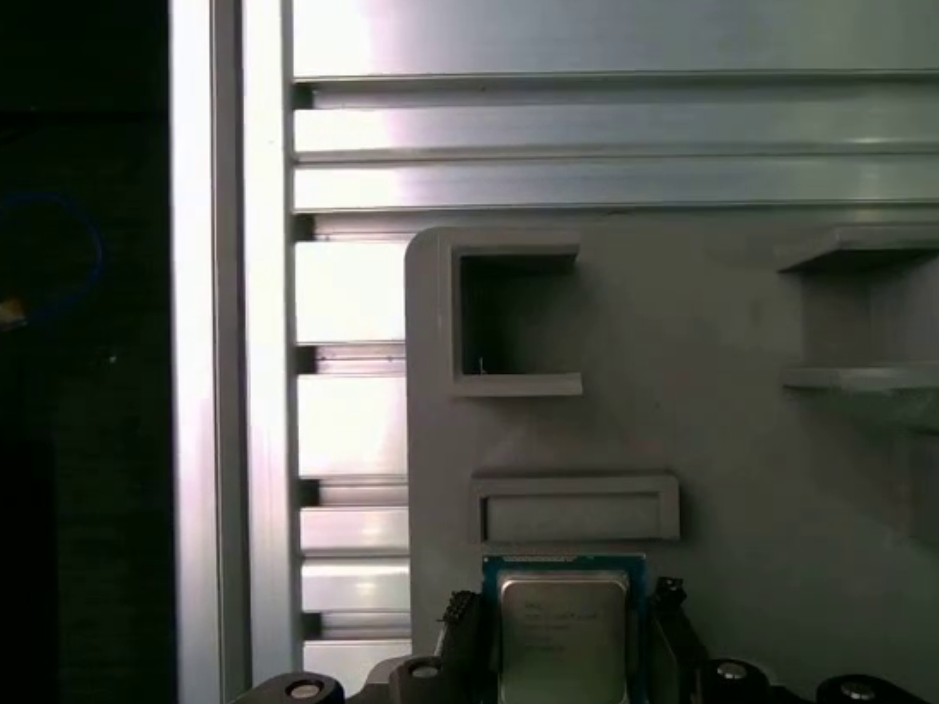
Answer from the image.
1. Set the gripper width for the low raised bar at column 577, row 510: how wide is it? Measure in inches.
0.7
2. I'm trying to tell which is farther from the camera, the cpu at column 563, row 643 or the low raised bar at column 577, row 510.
low raised bar
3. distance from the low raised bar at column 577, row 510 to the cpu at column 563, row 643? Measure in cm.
4.2
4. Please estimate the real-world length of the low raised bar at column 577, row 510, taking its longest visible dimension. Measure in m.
0.055
